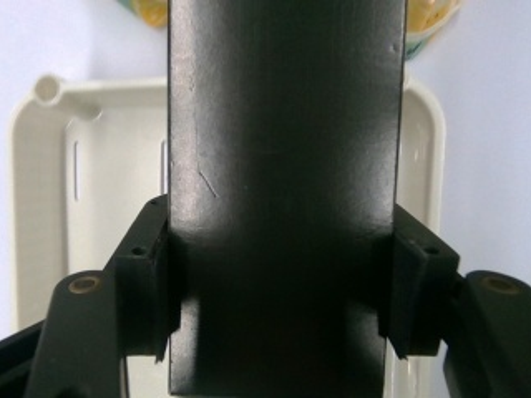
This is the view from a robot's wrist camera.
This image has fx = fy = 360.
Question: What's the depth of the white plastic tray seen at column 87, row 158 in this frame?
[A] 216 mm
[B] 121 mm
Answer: A

